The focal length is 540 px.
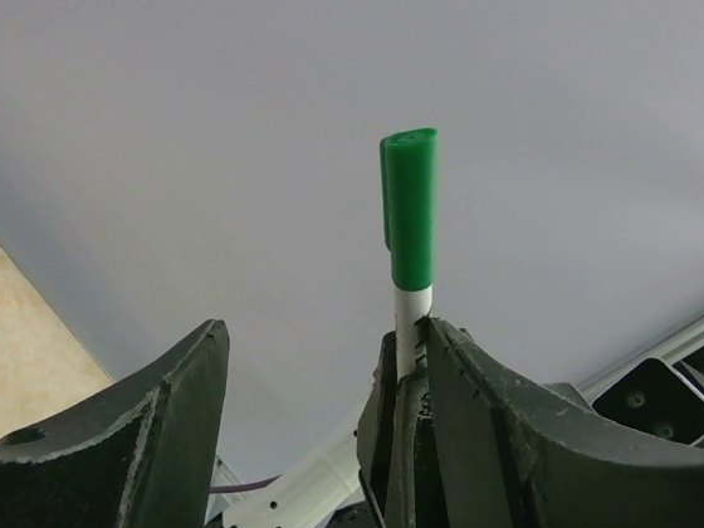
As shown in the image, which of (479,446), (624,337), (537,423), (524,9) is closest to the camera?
(537,423)

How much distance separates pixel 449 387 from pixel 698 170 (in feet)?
2.57

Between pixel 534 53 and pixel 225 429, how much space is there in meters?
0.69

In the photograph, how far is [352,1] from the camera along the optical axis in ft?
2.29

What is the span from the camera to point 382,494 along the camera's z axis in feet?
0.67

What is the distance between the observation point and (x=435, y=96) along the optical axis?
0.72 meters

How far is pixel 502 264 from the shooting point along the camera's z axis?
0.77 m

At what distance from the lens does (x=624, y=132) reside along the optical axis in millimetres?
738

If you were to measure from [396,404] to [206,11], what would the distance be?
67.7 centimetres

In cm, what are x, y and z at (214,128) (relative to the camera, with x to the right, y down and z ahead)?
(-18.8, -18.4, 73.0)

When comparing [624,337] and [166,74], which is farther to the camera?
[624,337]

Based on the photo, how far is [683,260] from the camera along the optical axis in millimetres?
776

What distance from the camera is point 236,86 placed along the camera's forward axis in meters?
0.72

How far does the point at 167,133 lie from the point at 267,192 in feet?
0.52

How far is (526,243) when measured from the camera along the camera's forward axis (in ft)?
2.52

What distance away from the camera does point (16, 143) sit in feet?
2.39

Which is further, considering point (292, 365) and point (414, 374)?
point (292, 365)

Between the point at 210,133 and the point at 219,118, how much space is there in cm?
2.4

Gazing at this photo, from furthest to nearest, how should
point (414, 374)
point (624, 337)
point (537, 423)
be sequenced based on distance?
point (624, 337) → point (414, 374) → point (537, 423)

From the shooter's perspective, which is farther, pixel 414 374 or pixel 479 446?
pixel 414 374

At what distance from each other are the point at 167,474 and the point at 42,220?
780 mm

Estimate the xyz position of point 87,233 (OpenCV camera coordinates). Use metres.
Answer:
(-0.379, -0.044, 0.757)

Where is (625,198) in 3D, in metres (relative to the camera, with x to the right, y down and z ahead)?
(0.373, -0.090, 0.756)
